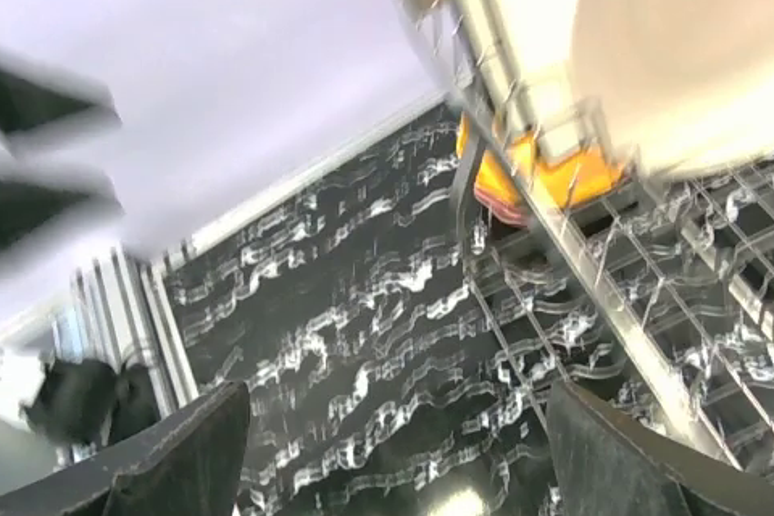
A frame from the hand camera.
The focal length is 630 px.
In the pointing direction, the distance still to close between the jaws and the pale round plate near 726,31 is 18 centimetres.
To grasp the pale round plate near 726,31, the jaws have to slide right.
